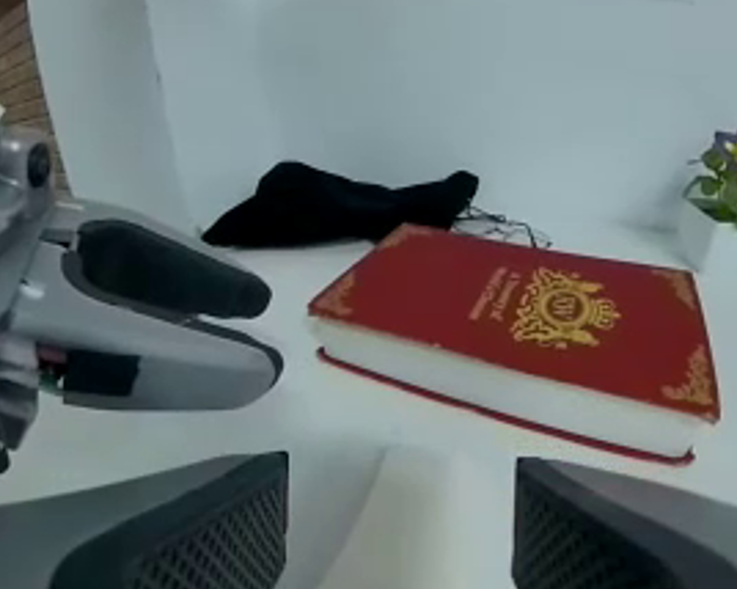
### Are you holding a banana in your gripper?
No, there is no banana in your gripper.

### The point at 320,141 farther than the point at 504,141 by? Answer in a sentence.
The additional distance from the camera to the point at 320,141, beyond the point at 504,141, is 12.5 cm.

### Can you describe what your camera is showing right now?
A red hardcover book with gold decoration lies on a white surface in front of a black cloth item, with a potted plant at the right edge and gripper fingers at the left and bottom.

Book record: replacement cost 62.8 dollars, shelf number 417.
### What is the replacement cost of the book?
62.8 dollars

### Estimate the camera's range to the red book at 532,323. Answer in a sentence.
The red book at 532,323 has a depth from the camera of 26.2 cm.

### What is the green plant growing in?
The plant is in a white pot.

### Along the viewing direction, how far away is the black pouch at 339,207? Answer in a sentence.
Looking through the camera, the black pouch at 339,207 is about 48.1 cm away.

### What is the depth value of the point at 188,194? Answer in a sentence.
The camera is separated from the point at 188,194 by 53.3 cm.

